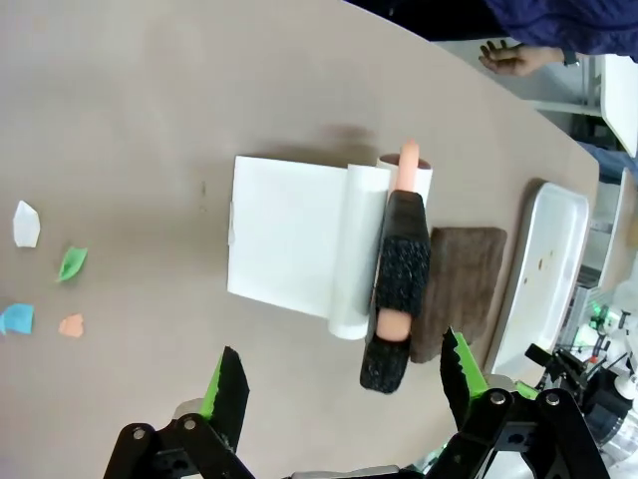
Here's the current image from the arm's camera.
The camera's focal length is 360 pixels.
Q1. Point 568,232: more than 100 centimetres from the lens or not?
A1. No

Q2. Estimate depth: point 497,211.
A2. Looks like 45.0 centimetres.

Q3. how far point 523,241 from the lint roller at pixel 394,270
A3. That's roughly 44.2 centimetres.

